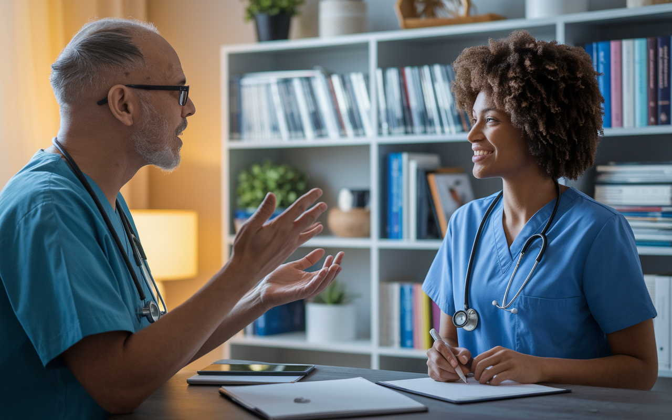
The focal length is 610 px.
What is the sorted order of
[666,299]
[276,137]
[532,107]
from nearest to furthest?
[532,107]
[666,299]
[276,137]

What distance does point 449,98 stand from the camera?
2.57 meters

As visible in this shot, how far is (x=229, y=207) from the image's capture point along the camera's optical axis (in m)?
2.99

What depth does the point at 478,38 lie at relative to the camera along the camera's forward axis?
2.72 meters

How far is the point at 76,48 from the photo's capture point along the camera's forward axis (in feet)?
4.18

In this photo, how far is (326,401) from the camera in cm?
104

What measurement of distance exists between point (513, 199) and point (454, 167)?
1164mm

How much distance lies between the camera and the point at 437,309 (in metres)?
2.60

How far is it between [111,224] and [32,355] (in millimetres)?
275

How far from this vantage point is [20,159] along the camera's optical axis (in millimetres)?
2633

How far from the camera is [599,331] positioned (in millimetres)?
1480

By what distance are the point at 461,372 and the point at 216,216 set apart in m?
2.32

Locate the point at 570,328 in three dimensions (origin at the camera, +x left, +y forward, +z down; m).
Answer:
(-0.56, 1.45, 0.28)

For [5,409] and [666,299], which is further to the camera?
[666,299]

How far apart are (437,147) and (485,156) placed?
1293 mm

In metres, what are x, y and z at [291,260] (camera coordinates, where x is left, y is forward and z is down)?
(0.22, 3.04, 0.25)

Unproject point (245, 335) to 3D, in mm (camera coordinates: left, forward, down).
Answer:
(438, 2951, 611)

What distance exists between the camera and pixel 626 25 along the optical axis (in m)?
2.46

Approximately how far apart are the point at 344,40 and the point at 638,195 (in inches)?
54.7

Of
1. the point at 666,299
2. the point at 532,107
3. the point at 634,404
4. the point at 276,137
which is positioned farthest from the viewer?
the point at 276,137

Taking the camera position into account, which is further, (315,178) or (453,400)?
(315,178)

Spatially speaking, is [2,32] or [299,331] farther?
[299,331]

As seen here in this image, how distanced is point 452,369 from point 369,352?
4.67 feet
